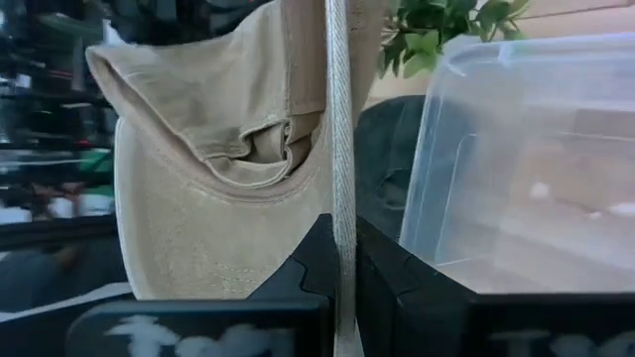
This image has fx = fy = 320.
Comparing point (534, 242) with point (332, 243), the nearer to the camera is point (332, 243).
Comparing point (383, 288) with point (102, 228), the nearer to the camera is point (383, 288).
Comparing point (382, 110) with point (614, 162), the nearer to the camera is point (614, 162).
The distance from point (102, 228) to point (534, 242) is 61.8 cm.
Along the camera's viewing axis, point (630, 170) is 27.3 cm out.
